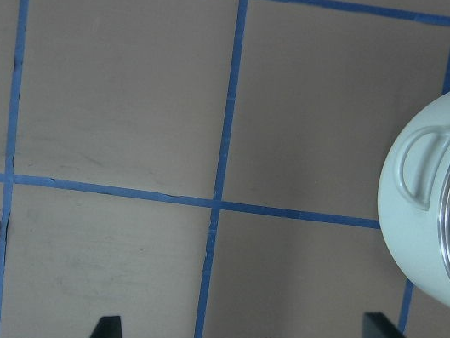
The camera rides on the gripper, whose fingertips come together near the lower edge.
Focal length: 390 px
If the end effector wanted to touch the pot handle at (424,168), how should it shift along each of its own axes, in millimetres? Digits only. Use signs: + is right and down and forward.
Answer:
182, -49, 197
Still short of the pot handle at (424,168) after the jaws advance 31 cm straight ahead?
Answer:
no
